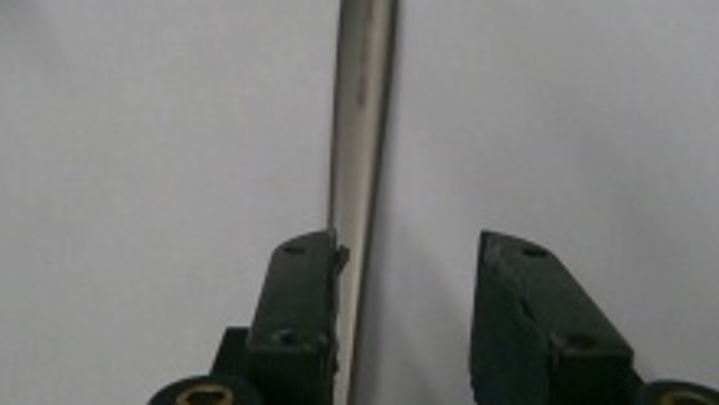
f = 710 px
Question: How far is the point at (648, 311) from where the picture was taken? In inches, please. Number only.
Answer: 5.3

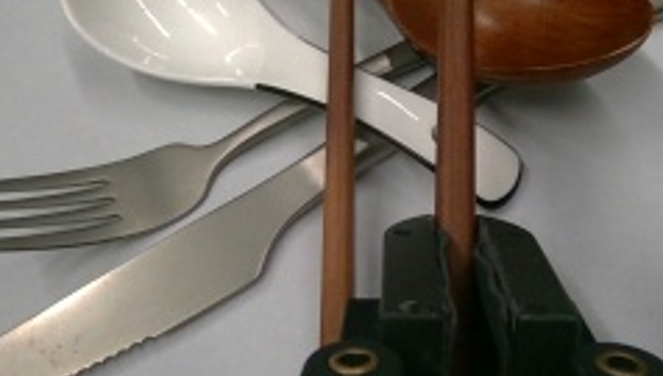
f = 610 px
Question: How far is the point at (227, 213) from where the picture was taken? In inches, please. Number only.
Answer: 5.9

